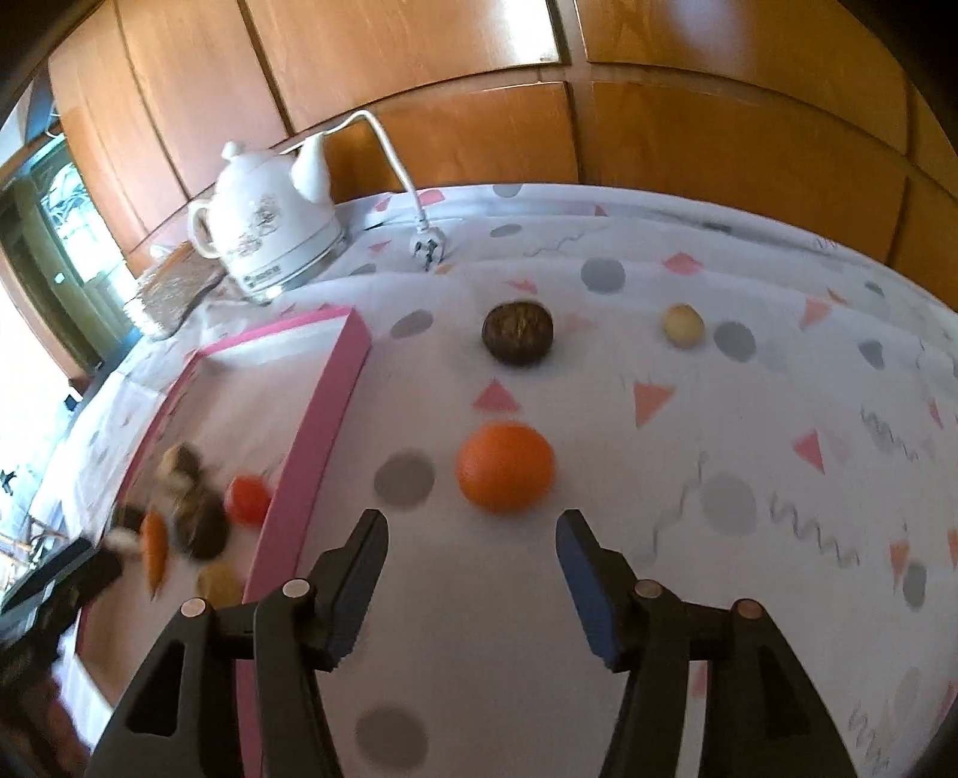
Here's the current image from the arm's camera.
[request] Sweeping a sheet leftward across the whole view, which ends up covered first: the dark brown fruit at x=517, y=330 or the small tan round fruit at x=683, y=325?
[reply] the small tan round fruit
[request] If the robot collected items in top-down order as shown in the photo, which of the dark brown fruit at x=517, y=330 or the orange at x=507, y=463 would be collected earlier?
[reply] the dark brown fruit
[request] If the small tan round fruit at x=683, y=325 were in the middle of the frame, which direction, left or right, would the camera turn to put the dark brown fruit at x=517, y=330 there instead?
[reply] left
[request] Which side edge of the image, right or left, would the pink-rimmed tray at x=261, y=401 reach if pushed sideways along the longest route out?
[reply] right
